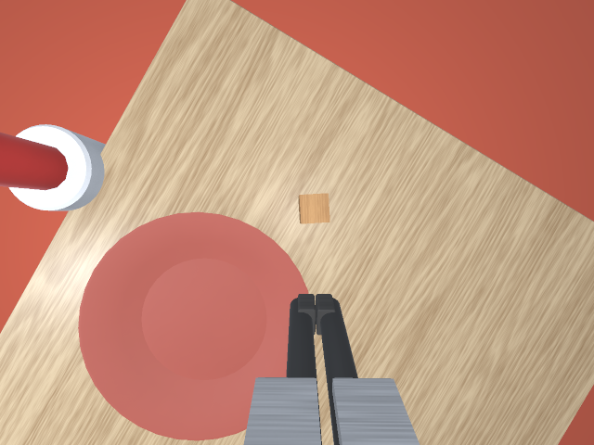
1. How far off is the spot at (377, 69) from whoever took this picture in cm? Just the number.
107.2
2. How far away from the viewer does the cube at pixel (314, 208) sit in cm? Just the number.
24.1
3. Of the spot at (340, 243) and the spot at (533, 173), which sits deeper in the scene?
spot at (533, 173)
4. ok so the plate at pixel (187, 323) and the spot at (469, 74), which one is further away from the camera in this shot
spot at (469, 74)
